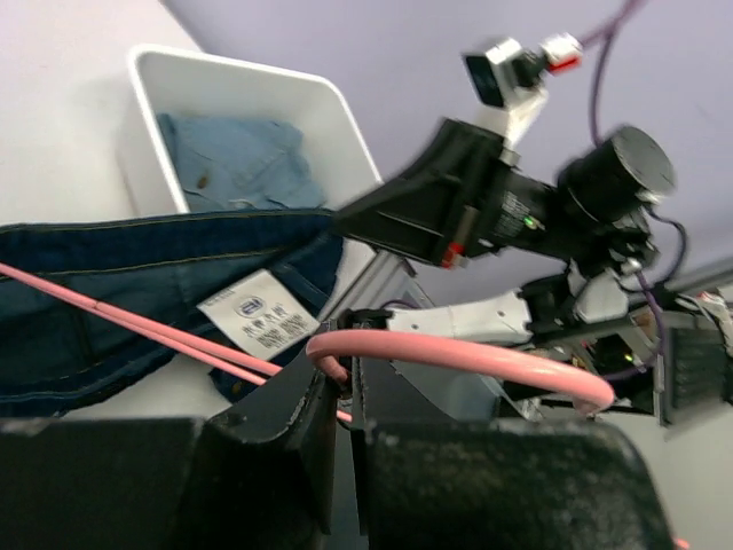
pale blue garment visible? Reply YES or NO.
YES
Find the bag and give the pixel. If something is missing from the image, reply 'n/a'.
n/a
